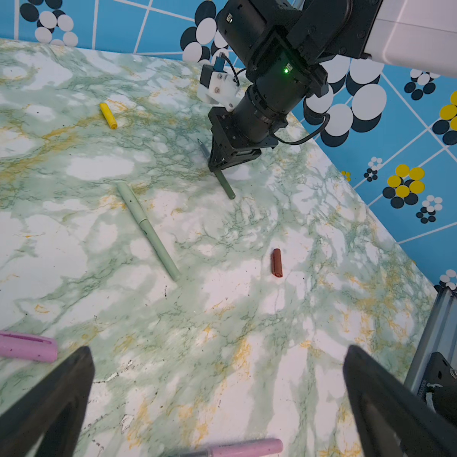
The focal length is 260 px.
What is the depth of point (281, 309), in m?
0.35
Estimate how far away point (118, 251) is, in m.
0.29
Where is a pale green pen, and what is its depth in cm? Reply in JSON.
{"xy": [126, 192], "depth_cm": 32.3}
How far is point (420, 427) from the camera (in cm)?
6.1
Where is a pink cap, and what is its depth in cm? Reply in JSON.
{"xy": [2, 343], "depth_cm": 20.1}
